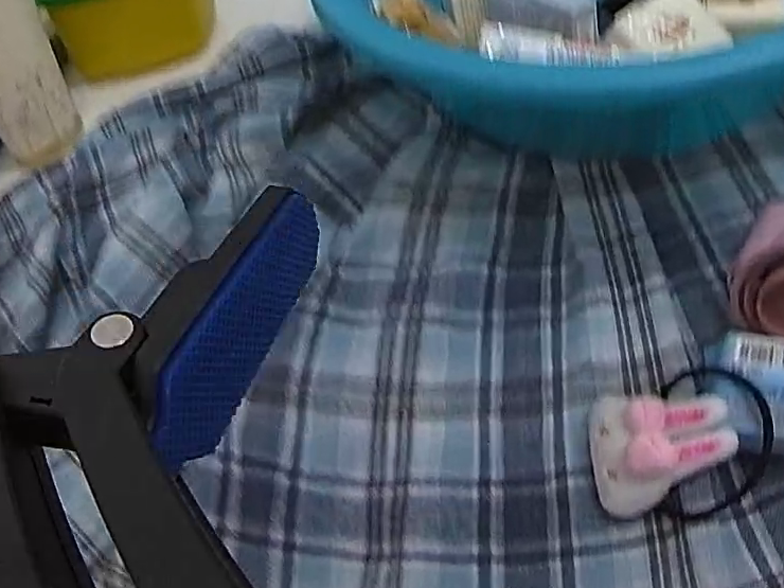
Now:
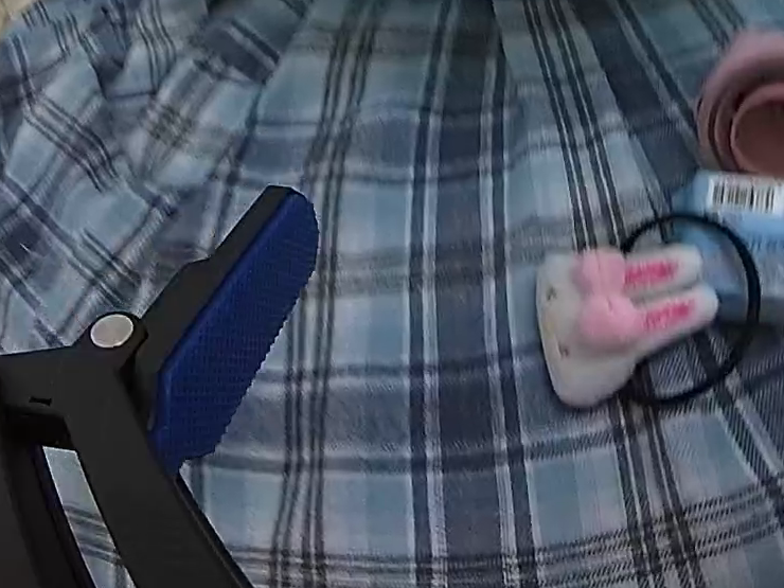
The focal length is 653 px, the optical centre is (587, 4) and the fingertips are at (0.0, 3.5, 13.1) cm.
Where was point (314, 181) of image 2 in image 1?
[395, 322]
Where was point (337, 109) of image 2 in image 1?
[414, 257]
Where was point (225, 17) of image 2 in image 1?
[301, 152]
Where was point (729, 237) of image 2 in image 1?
[750, 390]
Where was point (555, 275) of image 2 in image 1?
[608, 416]
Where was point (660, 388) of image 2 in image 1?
[687, 505]
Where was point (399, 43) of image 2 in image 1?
[469, 200]
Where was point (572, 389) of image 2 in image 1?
[617, 505]
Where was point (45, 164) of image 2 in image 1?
[132, 277]
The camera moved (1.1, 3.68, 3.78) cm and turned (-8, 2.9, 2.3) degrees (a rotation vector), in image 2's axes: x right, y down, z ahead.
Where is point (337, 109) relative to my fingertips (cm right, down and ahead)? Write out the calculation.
Match in image 1: (414, 257)
Lens distortion: noticeable, but triangulation still works here
Without the rotation = (414, 257) rotated by (8, -2.9, -2.3) degrees = (395, 167)
Disparity in x = 395 - 337 = 58 px
Pixels from centre = 395 - 587 = -192 px
Depth = (focal length * move right - pixels from centre * move ahead) / disparity = (653 * 1.1 - (-192) * 3.78) / 58 = (718.3 - (-725.76)) / 58 = 1444.06 / 58 = 24.9 cm
Right of the camera ~ -10.1 cm
Down from the camera ~ 4.3 cm
Offset = (right, down, depth) - fingertips = (-10.1, 4.3, 24.9) - (0.0, 3.5, 13.1) = (-10.1, 0.8, 11.8) cm
Would closing now pinch that exact spot? no
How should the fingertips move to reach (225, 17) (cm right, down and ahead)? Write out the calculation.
Match in image 1: (301, 152)
Lens distortion: too large to triangulate
Estimated depth ~ 29.9 cm
Right of the camera ~ -18.6 cm
Down from the camera ~ 0.7 cm
Offset = (right, down, depth) - fingertips = (-18.6, 0.7, 29.9) - (0.0, 3.5, 13.1) = (-18.6, -2.8, 16.8) cm
Would closing now pinch that exact spot? no
